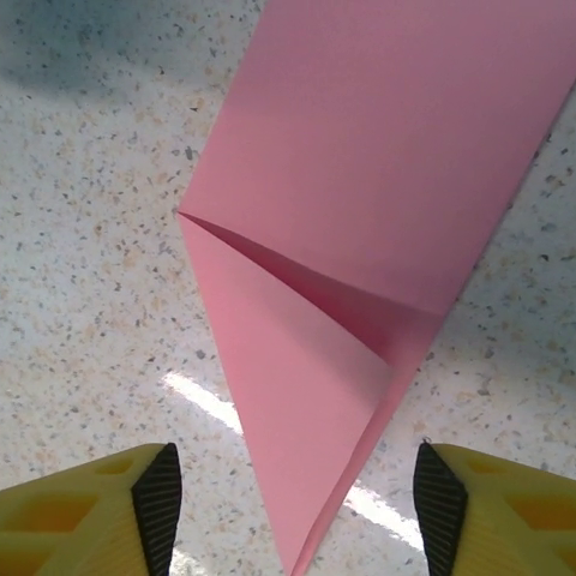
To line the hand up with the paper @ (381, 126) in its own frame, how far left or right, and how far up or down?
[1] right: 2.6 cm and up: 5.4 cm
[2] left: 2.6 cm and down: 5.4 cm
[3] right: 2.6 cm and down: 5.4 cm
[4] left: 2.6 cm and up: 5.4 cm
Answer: [1]
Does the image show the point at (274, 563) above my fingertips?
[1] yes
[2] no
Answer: [2]
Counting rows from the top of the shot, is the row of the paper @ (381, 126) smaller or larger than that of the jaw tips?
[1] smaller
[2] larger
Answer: [1]
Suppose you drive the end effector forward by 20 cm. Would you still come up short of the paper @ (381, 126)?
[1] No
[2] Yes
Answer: [1]
